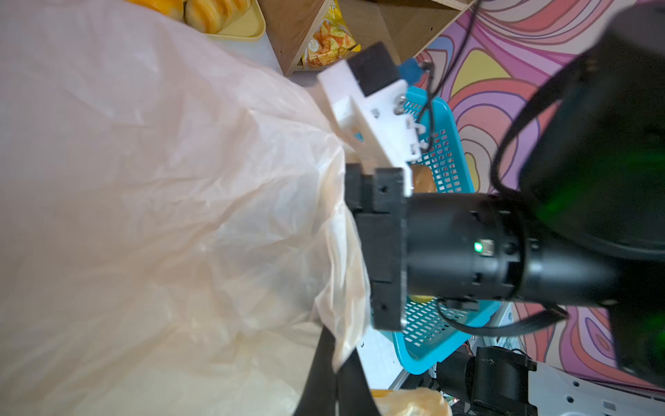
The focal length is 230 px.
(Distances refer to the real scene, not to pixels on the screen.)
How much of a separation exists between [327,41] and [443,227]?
38.4cm

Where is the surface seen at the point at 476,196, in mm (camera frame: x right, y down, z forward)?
(79, -4, 129)

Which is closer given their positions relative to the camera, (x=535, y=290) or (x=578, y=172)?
(x=578, y=172)

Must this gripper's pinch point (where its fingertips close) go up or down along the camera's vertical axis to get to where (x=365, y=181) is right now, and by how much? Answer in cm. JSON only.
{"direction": "up", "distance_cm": 6.1}

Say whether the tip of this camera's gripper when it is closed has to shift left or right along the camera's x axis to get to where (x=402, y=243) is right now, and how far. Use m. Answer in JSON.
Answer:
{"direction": "right", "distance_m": 0.029}

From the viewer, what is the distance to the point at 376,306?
99 mm

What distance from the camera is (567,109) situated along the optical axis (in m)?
0.083

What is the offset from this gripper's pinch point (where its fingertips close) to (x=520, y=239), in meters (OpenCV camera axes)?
(0.090, -0.035, 0.018)

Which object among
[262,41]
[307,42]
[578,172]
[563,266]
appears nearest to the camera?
[578,172]

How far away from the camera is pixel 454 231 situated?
0.381 ft

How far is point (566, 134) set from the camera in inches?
3.27

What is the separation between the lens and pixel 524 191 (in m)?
0.105

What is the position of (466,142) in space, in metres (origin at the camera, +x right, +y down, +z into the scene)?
(0.315, -0.138, 0.556)

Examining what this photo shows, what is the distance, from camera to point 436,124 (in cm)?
44.9

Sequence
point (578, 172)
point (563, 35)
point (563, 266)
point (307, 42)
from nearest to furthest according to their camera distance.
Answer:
point (578, 172) → point (563, 266) → point (307, 42) → point (563, 35)

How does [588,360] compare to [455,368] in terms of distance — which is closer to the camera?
[455,368]

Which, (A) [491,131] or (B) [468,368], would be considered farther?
(A) [491,131]

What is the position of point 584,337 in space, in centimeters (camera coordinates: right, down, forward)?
(53.7, 26.8, 49.9)

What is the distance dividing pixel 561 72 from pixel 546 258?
76mm

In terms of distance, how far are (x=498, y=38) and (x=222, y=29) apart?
1.659 feet

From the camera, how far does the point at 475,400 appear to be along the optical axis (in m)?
0.305

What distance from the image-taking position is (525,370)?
299 mm

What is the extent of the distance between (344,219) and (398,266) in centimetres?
3.0

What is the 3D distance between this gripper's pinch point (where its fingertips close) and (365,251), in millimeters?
36

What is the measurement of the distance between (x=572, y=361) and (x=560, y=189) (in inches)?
28.39

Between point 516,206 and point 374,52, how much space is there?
108 mm

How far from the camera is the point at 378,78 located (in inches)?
5.06
